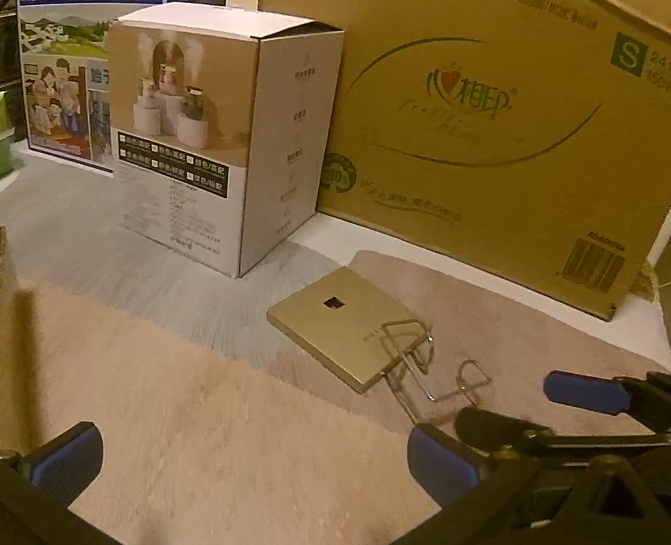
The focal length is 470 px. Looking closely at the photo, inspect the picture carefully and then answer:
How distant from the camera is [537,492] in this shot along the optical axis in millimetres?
83

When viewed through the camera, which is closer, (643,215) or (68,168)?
(643,215)

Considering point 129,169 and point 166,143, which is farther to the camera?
point 129,169

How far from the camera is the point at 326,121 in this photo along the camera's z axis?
0.395m

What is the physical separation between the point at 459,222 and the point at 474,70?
13.8 centimetres

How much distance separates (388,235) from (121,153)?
0.827ft

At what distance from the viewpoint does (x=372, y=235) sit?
0.446 metres

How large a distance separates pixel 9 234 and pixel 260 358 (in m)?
0.257

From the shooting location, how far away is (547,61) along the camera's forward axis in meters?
0.323

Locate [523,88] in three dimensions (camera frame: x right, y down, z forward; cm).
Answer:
(15.5, -14.8, 34.1)

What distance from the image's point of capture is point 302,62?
1.028 feet

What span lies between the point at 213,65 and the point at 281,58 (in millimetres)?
44

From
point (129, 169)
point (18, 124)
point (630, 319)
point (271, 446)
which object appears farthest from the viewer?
point (18, 124)

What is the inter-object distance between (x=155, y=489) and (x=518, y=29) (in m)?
0.397

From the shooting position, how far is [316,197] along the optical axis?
0.442m

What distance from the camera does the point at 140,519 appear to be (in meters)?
0.194

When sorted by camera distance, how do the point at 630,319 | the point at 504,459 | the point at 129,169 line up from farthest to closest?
the point at 630,319, the point at 129,169, the point at 504,459

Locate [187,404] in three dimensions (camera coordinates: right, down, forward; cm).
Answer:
(-8.4, 7.6, 25.7)

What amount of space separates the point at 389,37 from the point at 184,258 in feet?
0.813

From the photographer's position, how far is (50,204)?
391mm

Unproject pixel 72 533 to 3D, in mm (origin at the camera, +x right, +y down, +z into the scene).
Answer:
(-39, 40, 57)

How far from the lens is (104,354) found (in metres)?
0.271

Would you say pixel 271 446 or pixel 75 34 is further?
pixel 75 34
